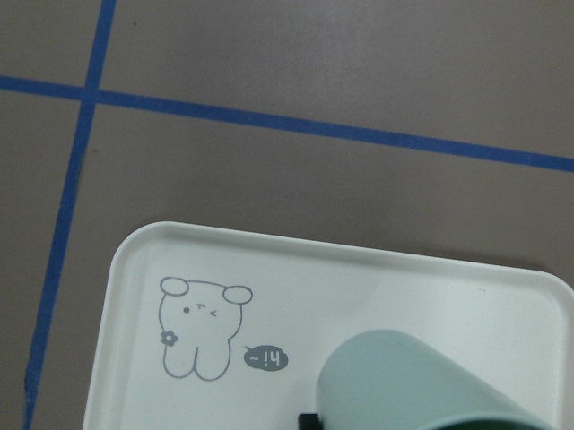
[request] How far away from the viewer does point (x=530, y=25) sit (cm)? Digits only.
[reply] 30.0
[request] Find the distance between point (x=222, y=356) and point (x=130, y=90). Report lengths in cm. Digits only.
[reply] 18.9
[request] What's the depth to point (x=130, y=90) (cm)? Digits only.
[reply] 28.3
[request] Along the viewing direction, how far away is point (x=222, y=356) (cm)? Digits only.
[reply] 26.6
